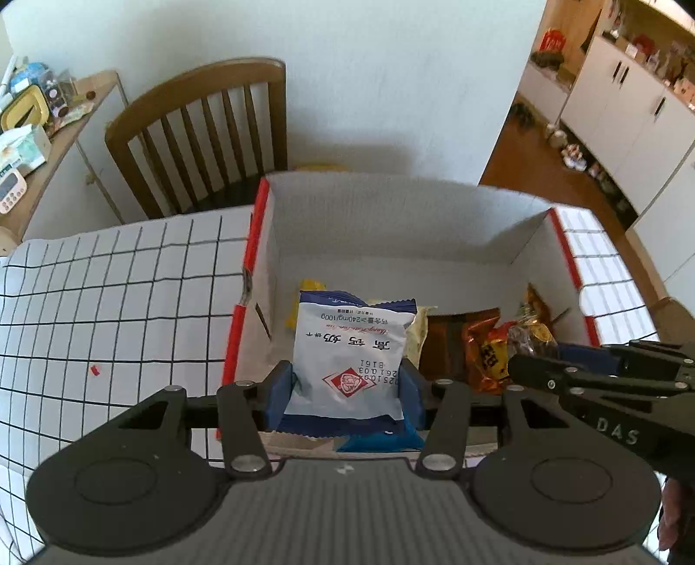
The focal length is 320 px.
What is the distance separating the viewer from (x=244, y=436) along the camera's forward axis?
0.069 meters

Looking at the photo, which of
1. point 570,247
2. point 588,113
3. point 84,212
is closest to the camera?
point 570,247

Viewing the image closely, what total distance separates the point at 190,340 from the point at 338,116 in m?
0.887

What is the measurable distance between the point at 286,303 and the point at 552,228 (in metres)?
0.273

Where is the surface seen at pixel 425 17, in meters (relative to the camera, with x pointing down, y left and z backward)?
(-0.753, -0.225, -0.643)

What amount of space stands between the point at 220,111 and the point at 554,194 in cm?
183.0

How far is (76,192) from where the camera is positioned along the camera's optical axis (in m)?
0.492

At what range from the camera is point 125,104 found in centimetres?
66.7

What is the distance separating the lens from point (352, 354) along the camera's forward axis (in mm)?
143

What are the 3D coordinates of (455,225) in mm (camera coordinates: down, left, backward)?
(-63, -110, -303)

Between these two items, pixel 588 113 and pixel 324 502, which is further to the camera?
pixel 588 113

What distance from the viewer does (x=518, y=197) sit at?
26.4cm

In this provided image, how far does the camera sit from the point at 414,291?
0.331 m

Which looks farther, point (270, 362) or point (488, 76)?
point (488, 76)

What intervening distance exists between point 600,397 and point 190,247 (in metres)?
0.385

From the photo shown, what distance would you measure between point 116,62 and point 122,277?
760mm

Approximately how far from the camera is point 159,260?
33.3 centimetres

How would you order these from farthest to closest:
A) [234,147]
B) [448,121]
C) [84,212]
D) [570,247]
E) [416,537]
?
[448,121] → [234,147] → [84,212] → [570,247] → [416,537]

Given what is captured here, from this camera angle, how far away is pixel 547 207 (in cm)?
26.6

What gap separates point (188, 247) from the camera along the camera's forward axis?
343 mm

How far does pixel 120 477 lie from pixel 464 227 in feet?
1.060

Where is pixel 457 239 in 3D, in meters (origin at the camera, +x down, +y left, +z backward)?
(-0.052, -0.117, -0.319)
